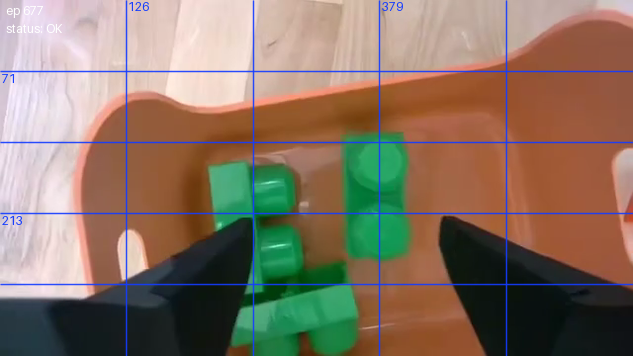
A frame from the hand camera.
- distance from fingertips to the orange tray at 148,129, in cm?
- 8.5 cm
